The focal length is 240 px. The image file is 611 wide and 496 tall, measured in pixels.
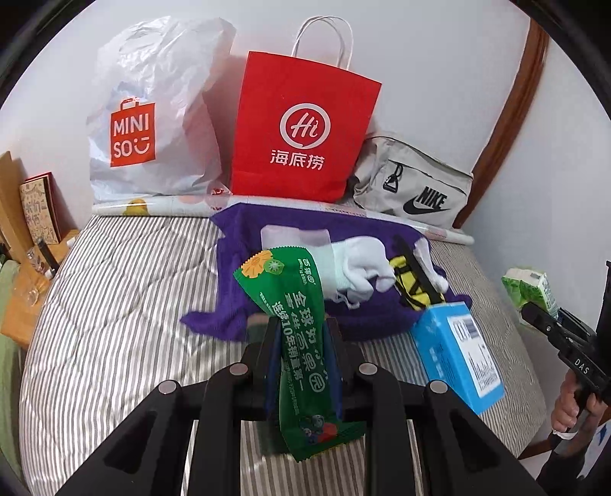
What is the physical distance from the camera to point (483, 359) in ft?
0.706

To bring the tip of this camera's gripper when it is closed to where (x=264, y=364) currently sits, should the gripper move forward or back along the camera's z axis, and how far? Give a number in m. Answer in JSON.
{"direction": "back", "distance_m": 0.049}

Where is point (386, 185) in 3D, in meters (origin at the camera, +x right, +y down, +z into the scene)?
(0.175, -0.164, 0.438)

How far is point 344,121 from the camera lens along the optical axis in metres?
0.344

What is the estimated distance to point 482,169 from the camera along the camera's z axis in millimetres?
537

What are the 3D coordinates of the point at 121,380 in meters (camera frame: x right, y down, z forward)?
(-0.186, 0.119, 0.167)

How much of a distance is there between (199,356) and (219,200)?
0.788ft

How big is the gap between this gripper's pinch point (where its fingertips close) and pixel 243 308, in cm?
10.5

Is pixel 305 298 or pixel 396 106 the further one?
pixel 396 106

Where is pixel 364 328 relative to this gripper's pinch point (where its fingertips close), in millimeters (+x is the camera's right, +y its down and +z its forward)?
(73, 37, 124)

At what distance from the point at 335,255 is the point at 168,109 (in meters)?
0.305

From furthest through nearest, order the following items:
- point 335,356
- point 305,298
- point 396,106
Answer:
point 396,106 > point 305,298 > point 335,356

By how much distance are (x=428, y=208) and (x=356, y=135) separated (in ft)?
0.778

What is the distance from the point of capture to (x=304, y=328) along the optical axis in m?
0.120

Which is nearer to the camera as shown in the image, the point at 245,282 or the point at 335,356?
the point at 335,356

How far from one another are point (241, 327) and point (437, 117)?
0.641 meters

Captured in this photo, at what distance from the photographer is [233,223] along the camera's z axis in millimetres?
316

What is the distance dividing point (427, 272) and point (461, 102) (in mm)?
506

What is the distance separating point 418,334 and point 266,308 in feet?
0.802

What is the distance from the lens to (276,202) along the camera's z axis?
1.228 feet

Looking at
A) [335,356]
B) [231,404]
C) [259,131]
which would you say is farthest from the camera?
[259,131]

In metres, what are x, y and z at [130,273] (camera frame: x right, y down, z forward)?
(-0.231, 0.011, 0.256)

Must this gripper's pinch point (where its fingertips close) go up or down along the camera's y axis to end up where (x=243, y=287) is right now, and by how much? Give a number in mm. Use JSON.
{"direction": "up", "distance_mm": 22}

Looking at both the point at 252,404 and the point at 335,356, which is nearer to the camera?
the point at 252,404

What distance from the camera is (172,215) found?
13.27 inches

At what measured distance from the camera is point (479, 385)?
0.188m

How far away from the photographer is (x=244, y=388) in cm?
7.1
